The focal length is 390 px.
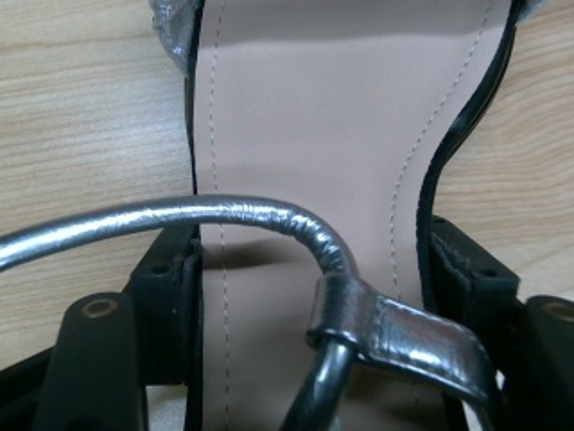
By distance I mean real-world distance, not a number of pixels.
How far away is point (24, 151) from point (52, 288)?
43mm

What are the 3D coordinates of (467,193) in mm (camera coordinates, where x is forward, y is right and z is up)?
(117, 53, 7)

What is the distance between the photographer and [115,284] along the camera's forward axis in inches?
4.26

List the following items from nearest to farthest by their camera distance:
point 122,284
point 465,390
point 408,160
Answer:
point 465,390 → point 408,160 → point 122,284

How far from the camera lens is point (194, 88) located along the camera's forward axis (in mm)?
86

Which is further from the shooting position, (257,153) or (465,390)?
(257,153)

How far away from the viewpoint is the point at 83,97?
4.64 inches

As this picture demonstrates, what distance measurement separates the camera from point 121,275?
106 millimetres

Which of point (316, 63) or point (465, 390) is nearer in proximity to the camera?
point (465, 390)

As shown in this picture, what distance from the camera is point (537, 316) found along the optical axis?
0.226 feet

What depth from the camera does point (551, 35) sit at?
123mm

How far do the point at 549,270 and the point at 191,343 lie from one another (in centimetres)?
10.3

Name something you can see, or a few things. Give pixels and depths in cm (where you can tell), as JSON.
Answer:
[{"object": "silver ankle strap", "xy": [156, 219]}, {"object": "beige insole", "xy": [309, 142], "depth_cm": 8.5}]

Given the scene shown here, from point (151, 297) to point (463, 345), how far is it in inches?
2.17

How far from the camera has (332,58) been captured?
0.288 ft

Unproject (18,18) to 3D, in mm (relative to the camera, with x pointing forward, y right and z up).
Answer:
(120, -86, 63)

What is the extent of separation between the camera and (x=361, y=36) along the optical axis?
89 mm

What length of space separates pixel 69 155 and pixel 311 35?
8.1 cm
